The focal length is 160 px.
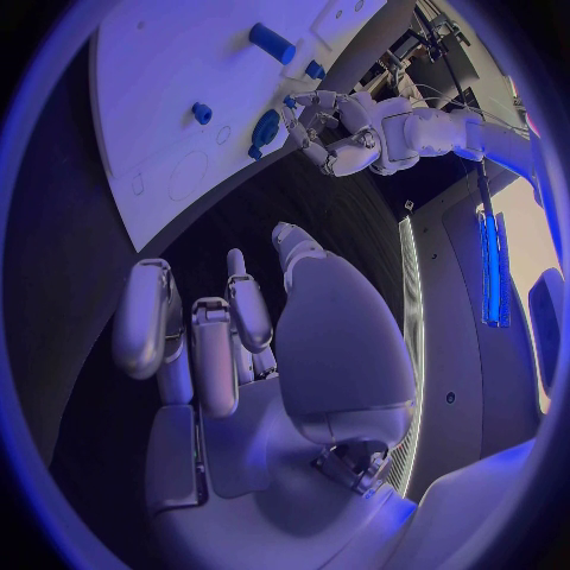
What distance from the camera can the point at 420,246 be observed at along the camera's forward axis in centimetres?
201.5

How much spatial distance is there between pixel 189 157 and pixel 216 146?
0.04 m

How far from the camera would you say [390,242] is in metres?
2.03

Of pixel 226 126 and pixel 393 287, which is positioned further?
pixel 393 287

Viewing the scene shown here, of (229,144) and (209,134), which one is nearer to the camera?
(209,134)

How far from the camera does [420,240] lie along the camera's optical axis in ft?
6.69

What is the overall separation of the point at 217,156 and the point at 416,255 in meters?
2.97

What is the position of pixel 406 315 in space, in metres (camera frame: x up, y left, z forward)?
(-0.342, -1.771, 1.825)

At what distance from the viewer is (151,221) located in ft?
0.52

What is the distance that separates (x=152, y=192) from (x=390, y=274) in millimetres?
2244

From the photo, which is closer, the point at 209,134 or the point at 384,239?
the point at 209,134

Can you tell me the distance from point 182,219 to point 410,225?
342.2 cm

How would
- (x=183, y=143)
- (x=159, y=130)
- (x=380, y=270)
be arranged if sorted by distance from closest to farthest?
(x=159, y=130) → (x=183, y=143) → (x=380, y=270)

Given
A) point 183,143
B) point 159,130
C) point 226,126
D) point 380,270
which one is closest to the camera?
point 159,130

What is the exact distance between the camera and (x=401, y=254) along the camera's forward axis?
2.33 meters

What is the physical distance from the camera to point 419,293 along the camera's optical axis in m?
1.84

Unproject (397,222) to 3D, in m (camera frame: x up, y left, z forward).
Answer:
(1.005, -2.350, 2.635)

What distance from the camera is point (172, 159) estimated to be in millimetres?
127

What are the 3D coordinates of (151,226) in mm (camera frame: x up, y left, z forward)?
(61, 168, 165)

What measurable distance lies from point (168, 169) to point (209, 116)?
0.07 meters

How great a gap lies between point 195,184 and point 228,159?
67 millimetres

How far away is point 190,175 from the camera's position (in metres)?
0.17

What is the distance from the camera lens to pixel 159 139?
95 mm
